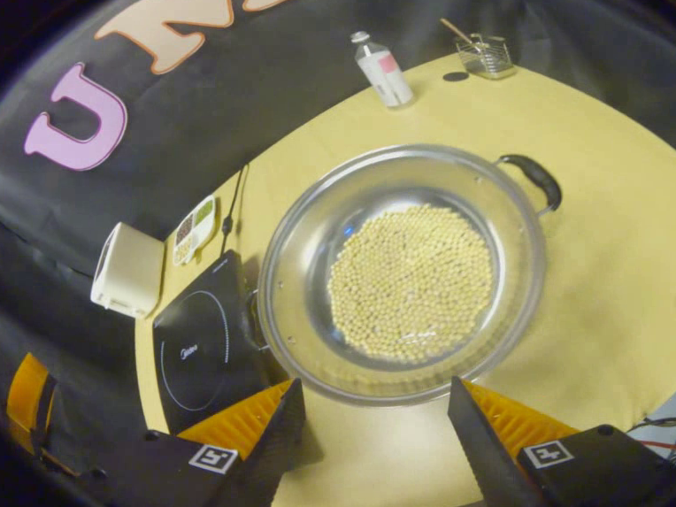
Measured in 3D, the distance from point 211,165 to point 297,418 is 25.4 inches.
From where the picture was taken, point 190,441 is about 2.7 inches away.
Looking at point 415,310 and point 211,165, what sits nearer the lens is point 415,310.
